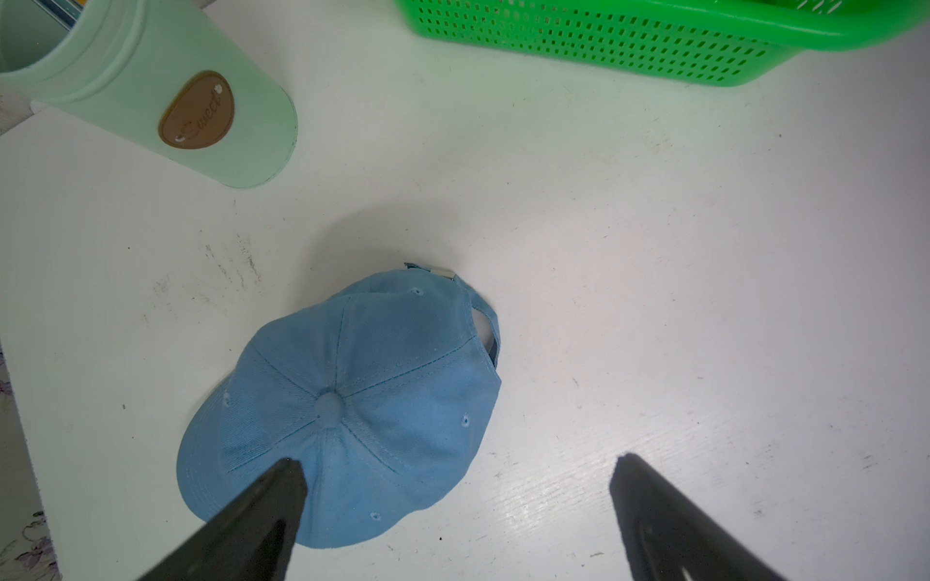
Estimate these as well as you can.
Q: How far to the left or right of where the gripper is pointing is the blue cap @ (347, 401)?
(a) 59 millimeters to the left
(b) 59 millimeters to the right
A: (a) 59 millimeters to the left
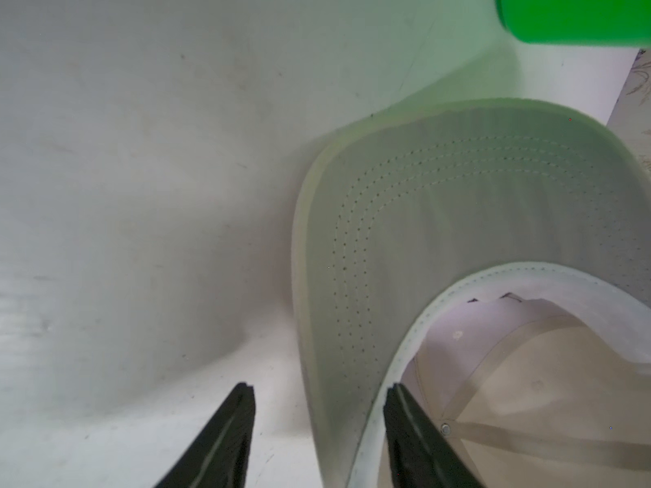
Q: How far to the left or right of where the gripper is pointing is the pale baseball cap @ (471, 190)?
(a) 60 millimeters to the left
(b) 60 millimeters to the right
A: (b) 60 millimeters to the right
